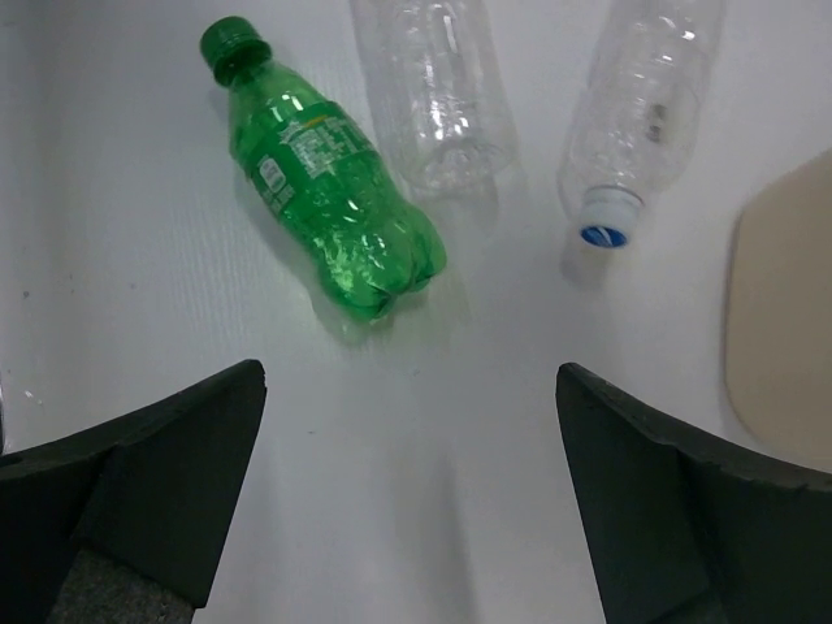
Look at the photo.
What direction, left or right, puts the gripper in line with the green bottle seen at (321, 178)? left
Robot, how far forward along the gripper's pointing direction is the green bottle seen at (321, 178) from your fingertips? about 0.104 meters
